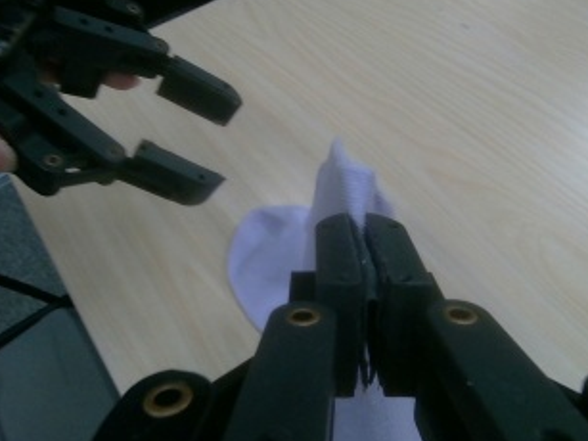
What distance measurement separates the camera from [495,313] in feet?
0.770

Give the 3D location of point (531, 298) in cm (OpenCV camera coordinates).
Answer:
(14.0, 4.6, 23.7)

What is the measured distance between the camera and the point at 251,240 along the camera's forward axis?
27.0 cm

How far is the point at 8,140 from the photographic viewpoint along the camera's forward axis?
0.153m

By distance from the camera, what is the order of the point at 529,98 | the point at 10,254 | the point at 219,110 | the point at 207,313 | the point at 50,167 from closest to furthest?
the point at 50,167
the point at 219,110
the point at 207,313
the point at 529,98
the point at 10,254

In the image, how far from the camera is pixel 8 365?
305mm

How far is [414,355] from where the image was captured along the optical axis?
75 mm

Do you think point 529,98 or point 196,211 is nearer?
point 196,211

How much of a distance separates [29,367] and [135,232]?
123mm

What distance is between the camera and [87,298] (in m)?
0.261

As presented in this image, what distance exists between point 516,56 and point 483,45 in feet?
0.094

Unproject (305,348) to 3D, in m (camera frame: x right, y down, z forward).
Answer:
(0.002, 0.019, 0.061)

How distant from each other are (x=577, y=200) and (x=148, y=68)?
0.274m

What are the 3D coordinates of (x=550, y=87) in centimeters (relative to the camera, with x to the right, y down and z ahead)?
(20.4, -10.6, 31.7)

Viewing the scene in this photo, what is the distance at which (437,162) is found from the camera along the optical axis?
0.291 m

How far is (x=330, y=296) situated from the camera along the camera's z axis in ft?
0.248

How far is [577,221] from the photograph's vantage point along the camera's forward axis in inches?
10.20

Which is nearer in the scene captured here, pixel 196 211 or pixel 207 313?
pixel 207 313

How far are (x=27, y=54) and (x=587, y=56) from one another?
39.2cm

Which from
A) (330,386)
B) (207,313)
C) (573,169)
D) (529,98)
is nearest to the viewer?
(330,386)

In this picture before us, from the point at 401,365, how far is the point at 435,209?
0.698 ft

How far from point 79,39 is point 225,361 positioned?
0.174m
